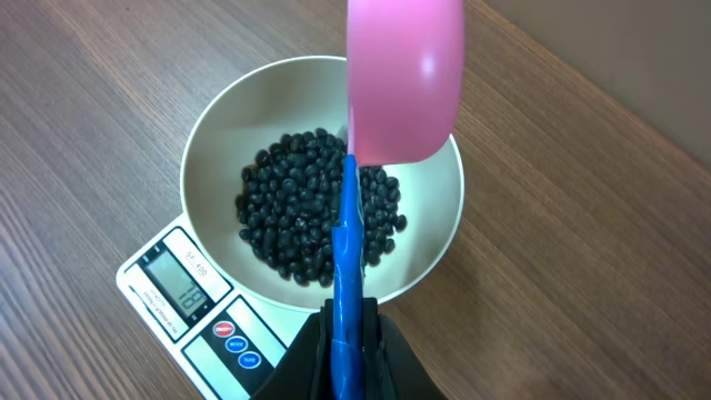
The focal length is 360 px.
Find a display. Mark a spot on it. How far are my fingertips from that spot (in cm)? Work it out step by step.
Where the fingertips would meet: pixel (350, 331), depth ≈ 9.5 cm
Display: pixel (167, 271), depth ≈ 26.7 cm
Ahead = object depth − fingertip depth = 26.7 − 9.5 = 17.2 cm
Right of the fingertips ≈ -13.7 cm
Down from the fingertips ≈ 1.9 cm
Total distance = √(ahead² + right² + down²) = √(17.2² + (-13.7)² + 1.9²) = 22.1 cm
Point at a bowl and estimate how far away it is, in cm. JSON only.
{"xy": [287, 99], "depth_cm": 26.4}
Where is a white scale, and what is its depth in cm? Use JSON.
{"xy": [226, 333], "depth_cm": 25.4}
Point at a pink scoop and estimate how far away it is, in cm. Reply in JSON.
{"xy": [406, 32], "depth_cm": 10.8}
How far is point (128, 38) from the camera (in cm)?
36.3
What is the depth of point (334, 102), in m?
0.27
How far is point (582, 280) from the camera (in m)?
0.31
